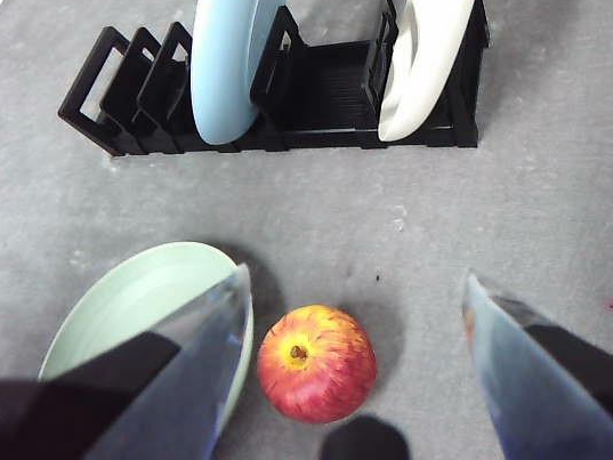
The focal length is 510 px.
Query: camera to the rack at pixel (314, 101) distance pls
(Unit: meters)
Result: Around 0.493 meters.
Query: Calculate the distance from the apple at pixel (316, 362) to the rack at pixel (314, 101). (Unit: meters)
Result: roughly 0.264 meters
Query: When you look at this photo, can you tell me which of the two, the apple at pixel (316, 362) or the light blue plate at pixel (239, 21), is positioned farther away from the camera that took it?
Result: It's the light blue plate.
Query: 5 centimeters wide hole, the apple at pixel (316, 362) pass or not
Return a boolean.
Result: False
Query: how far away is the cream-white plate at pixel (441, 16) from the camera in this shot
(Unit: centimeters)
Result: The depth is 28.5 centimeters.
